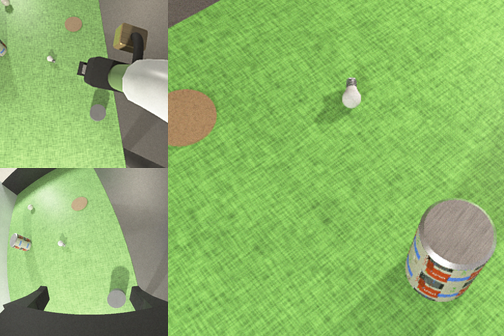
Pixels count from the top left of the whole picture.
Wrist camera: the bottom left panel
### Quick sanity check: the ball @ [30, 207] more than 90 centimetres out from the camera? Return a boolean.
false

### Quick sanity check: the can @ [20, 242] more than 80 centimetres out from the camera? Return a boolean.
false

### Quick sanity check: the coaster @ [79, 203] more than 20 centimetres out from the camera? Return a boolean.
true

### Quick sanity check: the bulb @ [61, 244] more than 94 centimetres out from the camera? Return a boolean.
false

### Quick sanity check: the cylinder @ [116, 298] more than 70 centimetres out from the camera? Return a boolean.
false

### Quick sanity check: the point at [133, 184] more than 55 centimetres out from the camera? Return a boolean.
true

